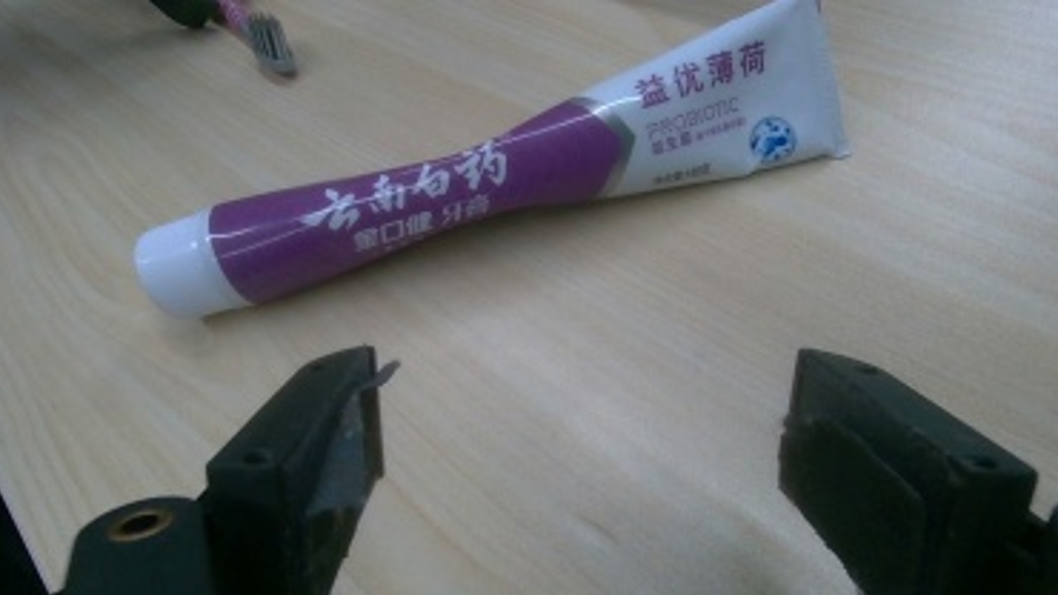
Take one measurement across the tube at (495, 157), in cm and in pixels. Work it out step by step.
Actual span ≈ 19.6 cm
Endpoints: (134, 248), (833, 72)
Apparent span = √((833 − 134)² + (248 − 72)²) = 721 px
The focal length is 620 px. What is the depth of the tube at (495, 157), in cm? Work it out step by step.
Distance from the camera = focal length × actual span ÷ apparent span = 620 × 19.6 ÷ 721 = 16.9 cm
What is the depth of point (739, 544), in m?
0.128
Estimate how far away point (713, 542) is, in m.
0.130
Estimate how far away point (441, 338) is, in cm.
17.0
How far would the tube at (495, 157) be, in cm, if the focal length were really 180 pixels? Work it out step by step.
Distance from the camera = focal length × actual span ÷ apparent span = 180 × 19.6 ÷ 721 = 4.9 cm
